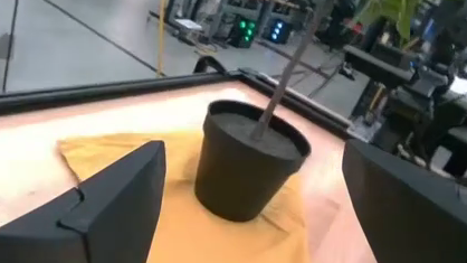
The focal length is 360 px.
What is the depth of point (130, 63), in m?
2.720
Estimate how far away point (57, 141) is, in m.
0.392
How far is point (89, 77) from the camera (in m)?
2.239
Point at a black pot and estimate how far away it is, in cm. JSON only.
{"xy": [246, 169], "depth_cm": 34.7}
